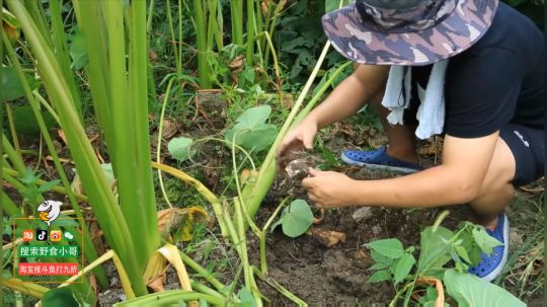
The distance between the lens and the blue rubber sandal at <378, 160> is 3.2 m.
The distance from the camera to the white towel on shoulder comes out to 2.6 m.
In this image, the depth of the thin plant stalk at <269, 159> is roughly 2.8 m.
